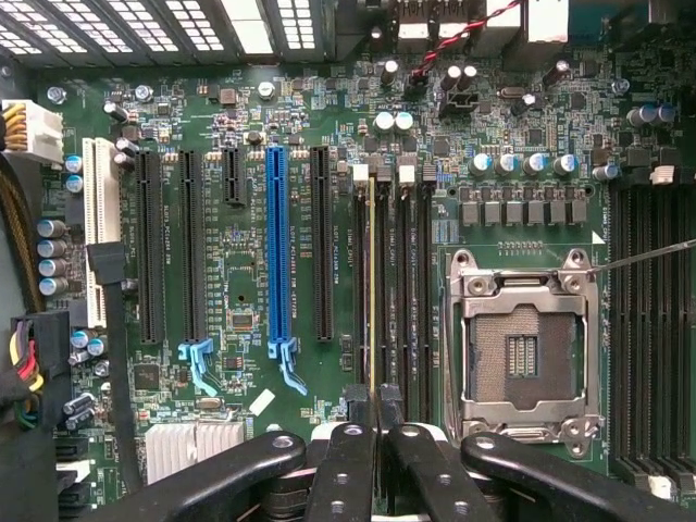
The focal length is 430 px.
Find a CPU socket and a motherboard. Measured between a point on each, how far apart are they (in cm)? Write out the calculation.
CPU socket: pixel (525, 353), depth ≈ 20.7 cm
Motherboard: pixel (239, 272), depth ≈ 20.6 cm
Offset in the image plane ≈ 14.4 cm
Depth offset = 20.7 - 20.6 = 0.1 cm
Distance = √(offset in the image plane² + depth offset²) = √(14.4² + 0.1²) = 14.4 cm
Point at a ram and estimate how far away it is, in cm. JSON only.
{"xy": [372, 284], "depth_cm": 19.7}
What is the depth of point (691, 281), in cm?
20.7
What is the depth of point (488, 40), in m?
0.189
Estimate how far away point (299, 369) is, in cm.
20.8
